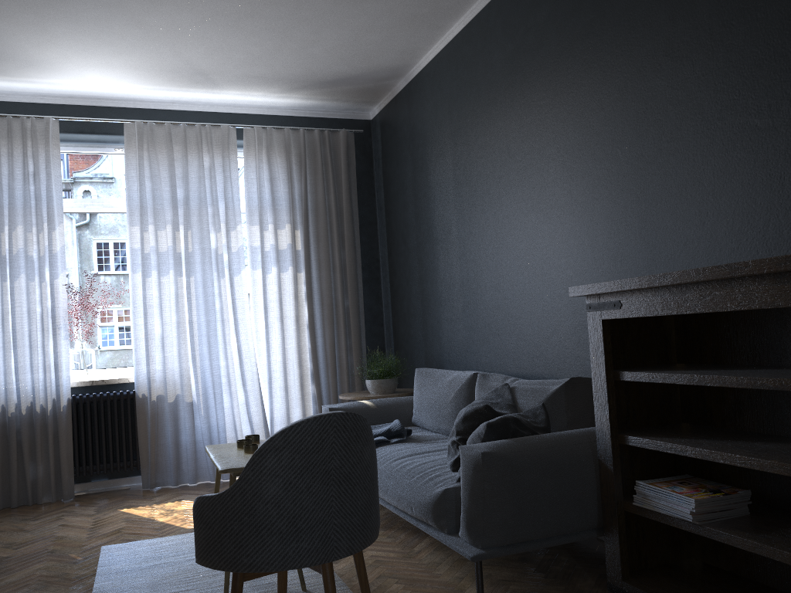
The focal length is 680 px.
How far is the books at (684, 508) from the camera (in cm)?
234.4
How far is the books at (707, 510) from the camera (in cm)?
233.6
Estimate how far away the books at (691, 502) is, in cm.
233.9
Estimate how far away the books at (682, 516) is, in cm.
234.0
